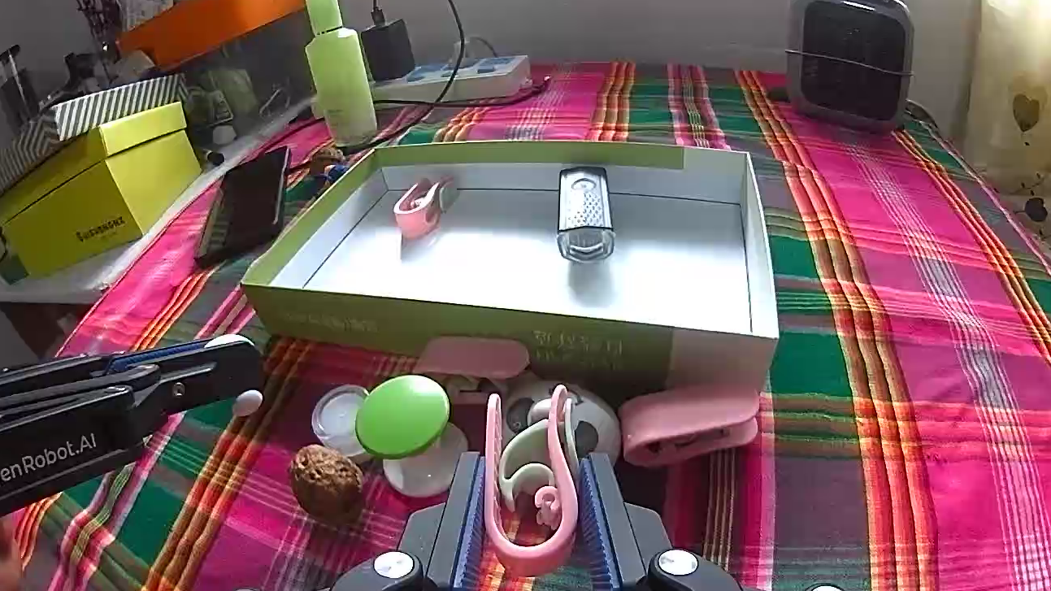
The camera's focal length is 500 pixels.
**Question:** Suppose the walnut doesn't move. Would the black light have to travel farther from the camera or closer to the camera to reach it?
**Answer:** Closer

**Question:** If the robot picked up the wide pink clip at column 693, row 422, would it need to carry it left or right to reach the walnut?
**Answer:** Left

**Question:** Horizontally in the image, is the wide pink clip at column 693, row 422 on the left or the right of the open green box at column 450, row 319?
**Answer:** Right

